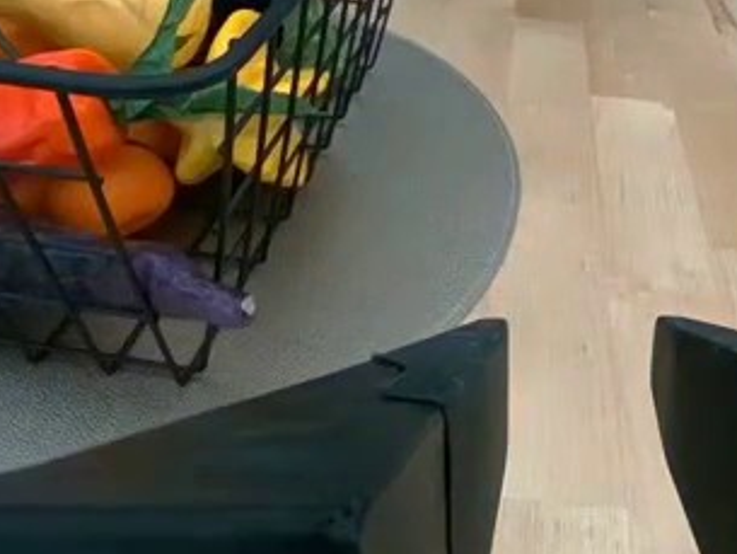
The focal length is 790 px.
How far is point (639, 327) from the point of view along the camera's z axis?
318mm

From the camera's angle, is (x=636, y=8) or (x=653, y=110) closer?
(x=653, y=110)

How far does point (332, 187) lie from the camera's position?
0.393 meters

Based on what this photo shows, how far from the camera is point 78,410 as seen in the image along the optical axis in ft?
0.968

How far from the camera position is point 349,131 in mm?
419

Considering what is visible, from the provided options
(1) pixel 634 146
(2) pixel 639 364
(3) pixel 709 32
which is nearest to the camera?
(2) pixel 639 364

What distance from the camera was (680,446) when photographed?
9.5 centimetres

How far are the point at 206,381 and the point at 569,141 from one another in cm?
23.1

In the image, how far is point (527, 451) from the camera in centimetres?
27.7

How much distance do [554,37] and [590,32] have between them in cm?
2.9

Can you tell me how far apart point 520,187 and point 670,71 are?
6.59 inches

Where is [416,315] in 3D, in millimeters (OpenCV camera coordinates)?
(21, 16, 328)

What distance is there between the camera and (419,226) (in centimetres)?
37.6

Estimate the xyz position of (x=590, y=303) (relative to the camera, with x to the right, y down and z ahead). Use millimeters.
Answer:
(98, 12, 335)

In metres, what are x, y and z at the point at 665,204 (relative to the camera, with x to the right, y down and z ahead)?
(0.151, -0.037, 0.377)

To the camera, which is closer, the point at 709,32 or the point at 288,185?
the point at 288,185

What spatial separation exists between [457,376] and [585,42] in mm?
480

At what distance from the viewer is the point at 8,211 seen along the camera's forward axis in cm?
28.3

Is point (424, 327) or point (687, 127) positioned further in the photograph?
point (687, 127)

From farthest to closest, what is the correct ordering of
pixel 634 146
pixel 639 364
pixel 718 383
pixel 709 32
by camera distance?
pixel 709 32 > pixel 634 146 > pixel 639 364 > pixel 718 383

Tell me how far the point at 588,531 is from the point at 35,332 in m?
0.216

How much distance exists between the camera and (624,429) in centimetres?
28.8

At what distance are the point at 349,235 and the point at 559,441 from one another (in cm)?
13.9
